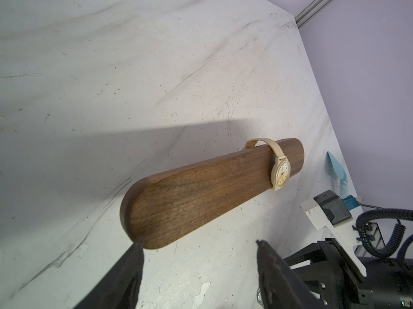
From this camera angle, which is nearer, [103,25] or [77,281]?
[77,281]

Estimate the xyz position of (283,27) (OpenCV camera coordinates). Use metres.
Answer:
(0.240, -0.374, 0.545)

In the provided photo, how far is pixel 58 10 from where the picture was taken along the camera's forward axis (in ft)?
0.63

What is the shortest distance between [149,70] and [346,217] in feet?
1.04

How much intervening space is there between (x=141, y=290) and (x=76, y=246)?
0.250 ft

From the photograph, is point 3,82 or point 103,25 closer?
point 3,82

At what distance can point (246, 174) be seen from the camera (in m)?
0.18

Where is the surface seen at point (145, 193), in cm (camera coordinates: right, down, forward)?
(-4.2, 2.5, 11.9)

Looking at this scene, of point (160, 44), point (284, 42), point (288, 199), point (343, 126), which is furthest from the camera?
point (343, 126)

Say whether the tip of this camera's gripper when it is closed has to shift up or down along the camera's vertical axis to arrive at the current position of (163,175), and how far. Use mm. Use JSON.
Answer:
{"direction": "up", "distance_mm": 34}

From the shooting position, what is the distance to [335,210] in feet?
0.74

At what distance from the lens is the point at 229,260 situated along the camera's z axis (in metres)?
0.25

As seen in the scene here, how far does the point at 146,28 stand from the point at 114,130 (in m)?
0.16

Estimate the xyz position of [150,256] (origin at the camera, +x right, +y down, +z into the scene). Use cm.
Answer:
(-6.2, 10.5, 19.1)

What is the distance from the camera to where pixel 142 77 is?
23.3 centimetres

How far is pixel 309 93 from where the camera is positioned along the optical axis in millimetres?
541

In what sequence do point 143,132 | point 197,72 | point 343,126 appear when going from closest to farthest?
point 143,132
point 197,72
point 343,126

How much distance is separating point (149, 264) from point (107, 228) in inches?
2.30

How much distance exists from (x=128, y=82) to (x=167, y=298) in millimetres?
244

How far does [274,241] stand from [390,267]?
13.9 centimetres

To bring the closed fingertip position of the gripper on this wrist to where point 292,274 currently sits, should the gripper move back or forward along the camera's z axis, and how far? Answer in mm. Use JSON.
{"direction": "back", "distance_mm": 25}

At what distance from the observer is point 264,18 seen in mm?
487

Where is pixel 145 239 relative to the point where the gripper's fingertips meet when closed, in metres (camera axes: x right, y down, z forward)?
(-0.040, 0.005, 0.023)

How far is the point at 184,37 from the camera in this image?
29.3 centimetres

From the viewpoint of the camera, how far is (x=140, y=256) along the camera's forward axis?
0.291ft

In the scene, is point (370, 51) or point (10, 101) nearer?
point (10, 101)

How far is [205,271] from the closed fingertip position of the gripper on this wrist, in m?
0.16
